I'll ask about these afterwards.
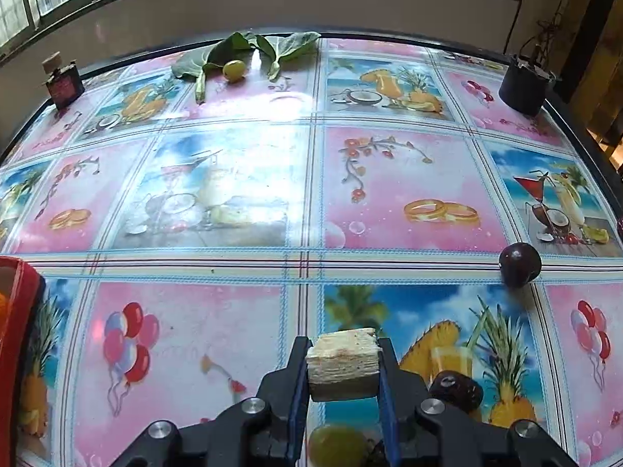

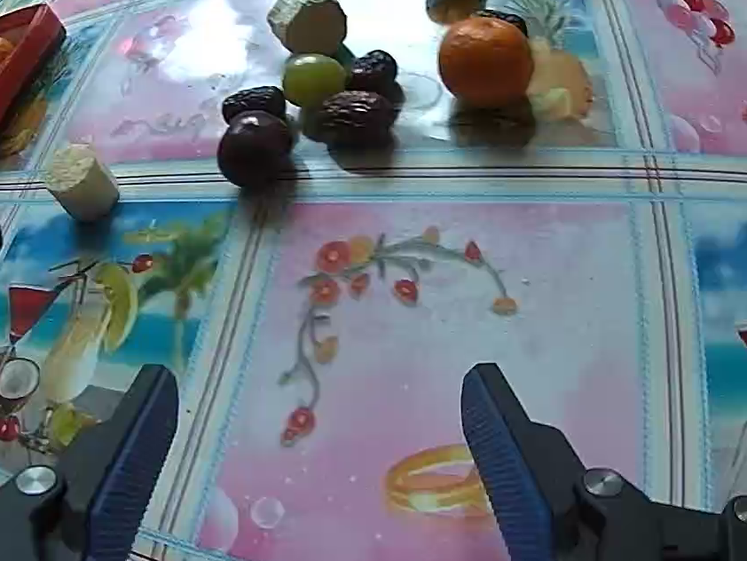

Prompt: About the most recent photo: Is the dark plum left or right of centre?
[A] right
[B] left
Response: B

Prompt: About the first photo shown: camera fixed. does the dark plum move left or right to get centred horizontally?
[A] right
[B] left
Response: B

